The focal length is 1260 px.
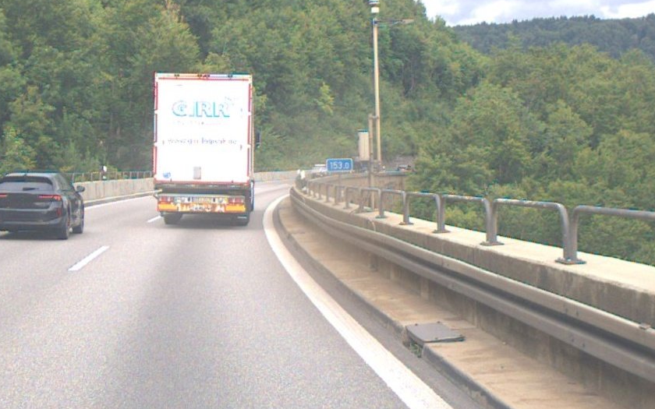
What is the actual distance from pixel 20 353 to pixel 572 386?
15.0 ft

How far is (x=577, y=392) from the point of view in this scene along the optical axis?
27.2 ft

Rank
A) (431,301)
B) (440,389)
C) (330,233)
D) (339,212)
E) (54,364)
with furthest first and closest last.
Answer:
(330,233) → (339,212) → (431,301) → (54,364) → (440,389)

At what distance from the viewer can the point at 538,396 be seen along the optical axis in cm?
824

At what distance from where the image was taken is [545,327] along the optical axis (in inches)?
376

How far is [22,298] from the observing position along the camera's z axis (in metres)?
14.6

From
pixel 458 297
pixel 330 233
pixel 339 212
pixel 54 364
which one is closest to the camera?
pixel 54 364

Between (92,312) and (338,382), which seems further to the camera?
(92,312)

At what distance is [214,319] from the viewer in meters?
13.1

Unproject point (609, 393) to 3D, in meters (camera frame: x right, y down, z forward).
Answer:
(1.76, 1.13, 8.17)

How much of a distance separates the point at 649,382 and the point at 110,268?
42.0ft

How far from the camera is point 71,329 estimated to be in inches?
468

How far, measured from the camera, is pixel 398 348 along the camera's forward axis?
11.2m

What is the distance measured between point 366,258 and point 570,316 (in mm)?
11116

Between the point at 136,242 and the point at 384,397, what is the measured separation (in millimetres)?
17406

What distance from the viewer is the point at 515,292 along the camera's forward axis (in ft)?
32.9

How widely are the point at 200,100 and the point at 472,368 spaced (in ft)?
76.8

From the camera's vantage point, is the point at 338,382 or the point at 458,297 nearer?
the point at 338,382

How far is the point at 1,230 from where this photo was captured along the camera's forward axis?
84.5ft

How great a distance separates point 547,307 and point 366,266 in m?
9.09

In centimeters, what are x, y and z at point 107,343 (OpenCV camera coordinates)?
(-194, 118, 1098)

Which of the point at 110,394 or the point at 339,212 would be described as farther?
the point at 339,212

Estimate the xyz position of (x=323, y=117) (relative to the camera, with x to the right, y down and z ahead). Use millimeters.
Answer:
(-100, -1780, 26933)
